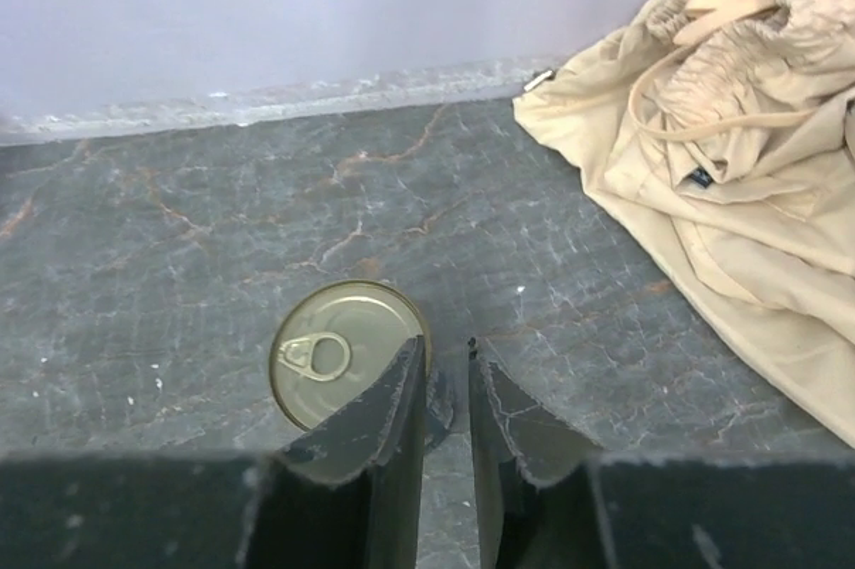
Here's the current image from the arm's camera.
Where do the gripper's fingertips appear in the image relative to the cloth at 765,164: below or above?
below
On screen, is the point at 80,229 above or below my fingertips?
above
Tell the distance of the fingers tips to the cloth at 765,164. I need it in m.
0.283 meters
